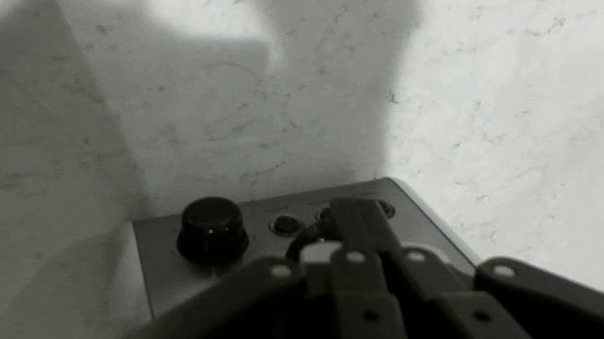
### With the gripper opened to 1cm, will the round black switch near (213, 238) fit between the fingers? Return a boolean.
False

